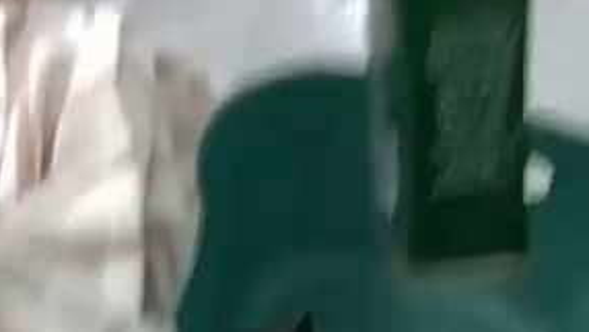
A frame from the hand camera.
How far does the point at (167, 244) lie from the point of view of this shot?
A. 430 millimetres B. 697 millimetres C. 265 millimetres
C
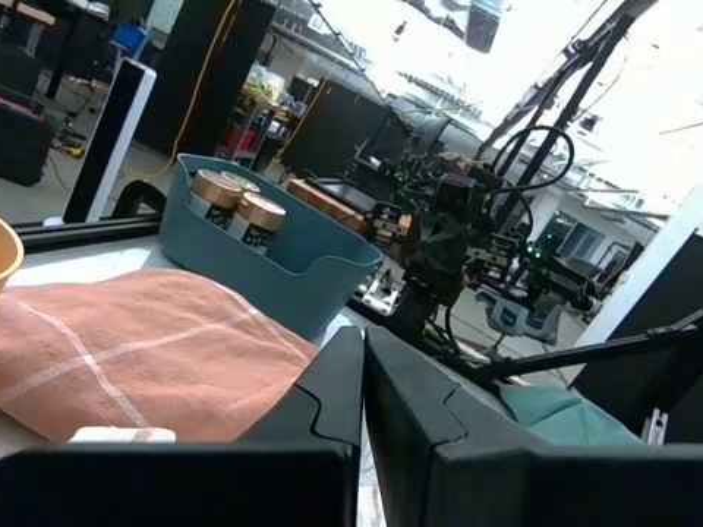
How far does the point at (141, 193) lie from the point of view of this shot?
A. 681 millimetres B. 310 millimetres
A
